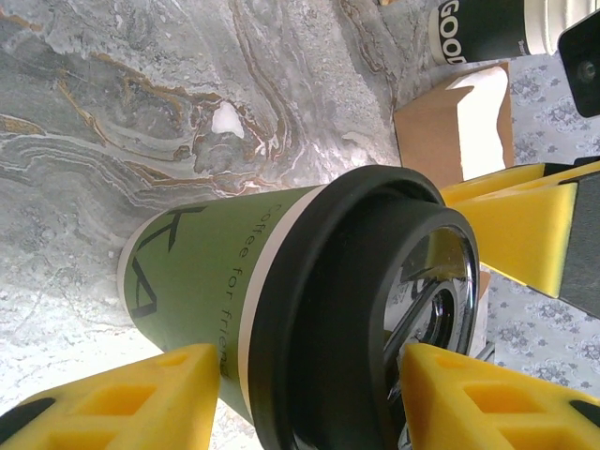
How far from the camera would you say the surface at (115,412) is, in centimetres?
~7.1 centimeters
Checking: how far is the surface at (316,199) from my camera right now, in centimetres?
~9.7 centimeters
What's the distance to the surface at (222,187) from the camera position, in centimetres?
~19.6 centimeters
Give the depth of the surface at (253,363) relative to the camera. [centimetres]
~8.3 centimeters
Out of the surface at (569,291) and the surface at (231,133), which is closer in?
The surface at (569,291)
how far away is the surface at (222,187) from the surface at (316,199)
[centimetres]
~11.0 centimeters
